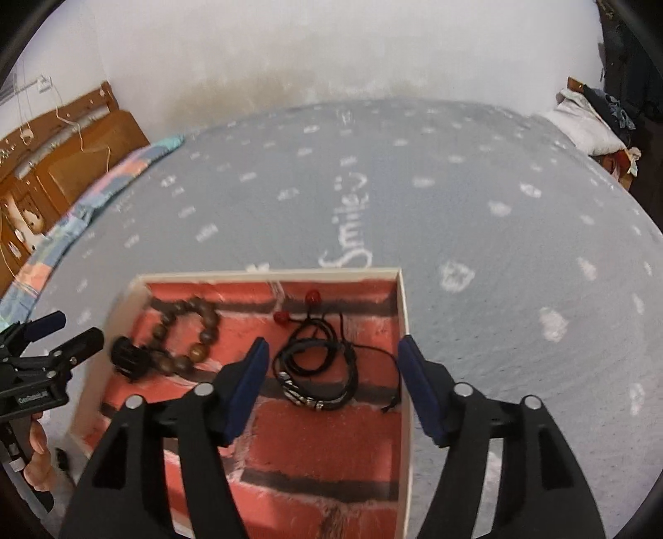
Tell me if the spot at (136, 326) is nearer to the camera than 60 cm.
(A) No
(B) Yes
B
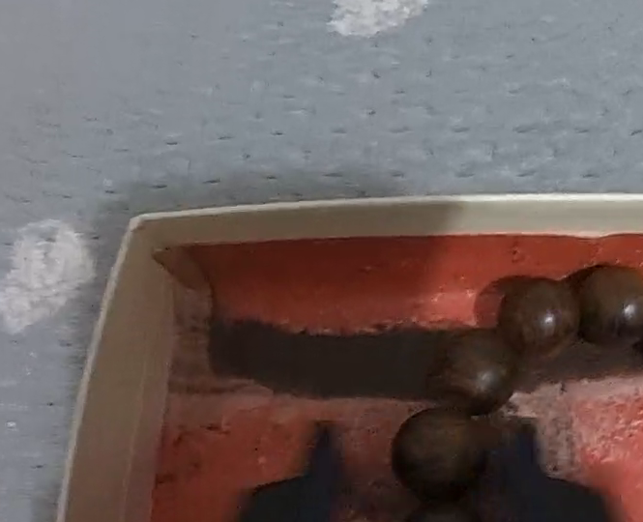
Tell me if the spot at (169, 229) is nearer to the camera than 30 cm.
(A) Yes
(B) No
A
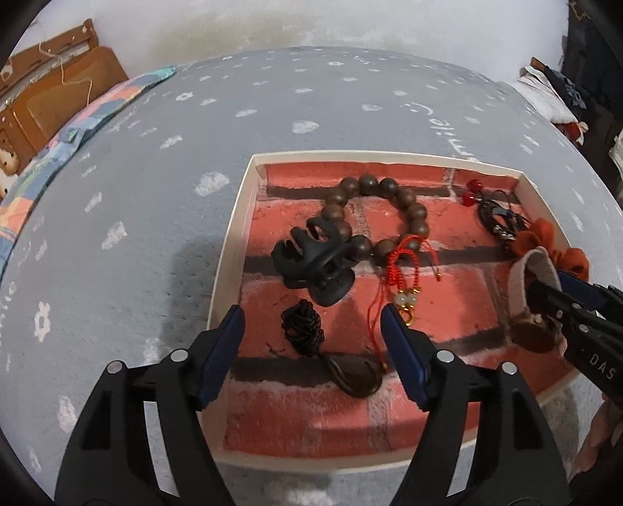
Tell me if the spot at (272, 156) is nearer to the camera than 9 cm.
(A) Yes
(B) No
B
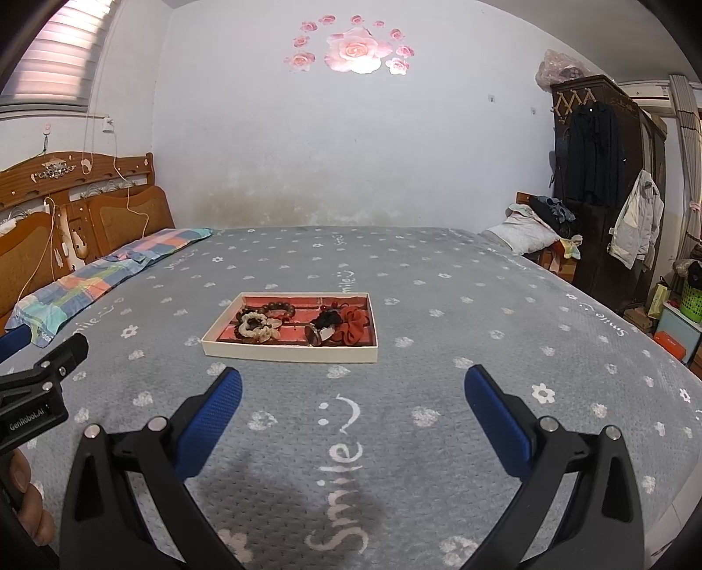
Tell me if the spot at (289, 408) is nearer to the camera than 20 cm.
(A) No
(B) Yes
A
